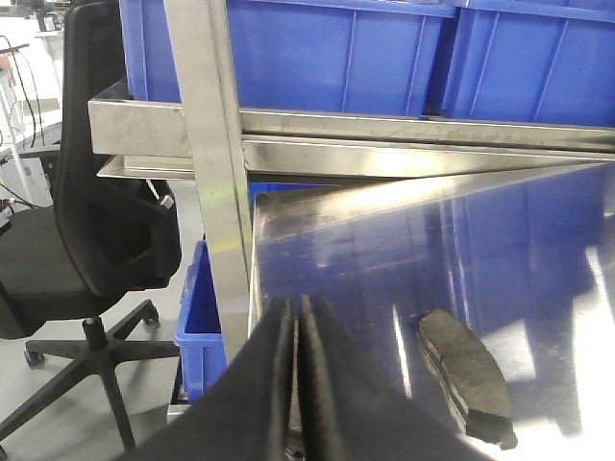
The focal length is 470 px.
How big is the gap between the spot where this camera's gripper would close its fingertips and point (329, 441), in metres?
0.05

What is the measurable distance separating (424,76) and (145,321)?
129.0 centimetres

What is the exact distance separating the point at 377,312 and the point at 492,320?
8.6cm

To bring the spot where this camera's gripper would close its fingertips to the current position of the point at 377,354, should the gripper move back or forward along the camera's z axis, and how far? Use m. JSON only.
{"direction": "forward", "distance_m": 0.215}

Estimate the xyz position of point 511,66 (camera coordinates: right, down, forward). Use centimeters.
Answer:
(31.1, -20.5, 67.8)

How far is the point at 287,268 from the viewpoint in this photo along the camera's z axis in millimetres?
453

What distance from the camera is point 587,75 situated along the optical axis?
0.69 m

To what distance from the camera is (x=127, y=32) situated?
64.3cm

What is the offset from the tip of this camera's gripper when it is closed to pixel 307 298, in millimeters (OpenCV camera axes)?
(12, 44, 283)

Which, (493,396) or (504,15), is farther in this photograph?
(504,15)

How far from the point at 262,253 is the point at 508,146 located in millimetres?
411

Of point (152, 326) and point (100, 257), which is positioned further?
point (152, 326)

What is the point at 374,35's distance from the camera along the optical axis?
2.235 ft

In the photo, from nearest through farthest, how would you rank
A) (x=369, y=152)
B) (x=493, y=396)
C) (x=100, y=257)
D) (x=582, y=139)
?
(x=493, y=396)
(x=369, y=152)
(x=582, y=139)
(x=100, y=257)

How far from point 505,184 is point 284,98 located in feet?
1.09

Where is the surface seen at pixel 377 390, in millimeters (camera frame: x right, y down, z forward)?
(14, 30, 78)

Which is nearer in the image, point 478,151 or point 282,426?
point 282,426

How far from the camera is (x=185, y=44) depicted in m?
0.53

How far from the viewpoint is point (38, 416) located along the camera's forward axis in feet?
4.28

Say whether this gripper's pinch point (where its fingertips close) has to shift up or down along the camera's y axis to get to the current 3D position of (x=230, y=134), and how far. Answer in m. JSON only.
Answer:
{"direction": "up", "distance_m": 0.123}

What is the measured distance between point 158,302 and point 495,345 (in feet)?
5.16

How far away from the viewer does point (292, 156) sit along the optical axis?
611mm

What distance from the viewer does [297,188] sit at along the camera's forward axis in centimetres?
64.4

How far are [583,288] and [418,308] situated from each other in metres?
0.14

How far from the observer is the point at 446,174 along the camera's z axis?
0.64m

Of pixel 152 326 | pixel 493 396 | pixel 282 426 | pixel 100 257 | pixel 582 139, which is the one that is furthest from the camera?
pixel 152 326

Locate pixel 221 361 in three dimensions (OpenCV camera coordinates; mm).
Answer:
(-124, 262, 827)
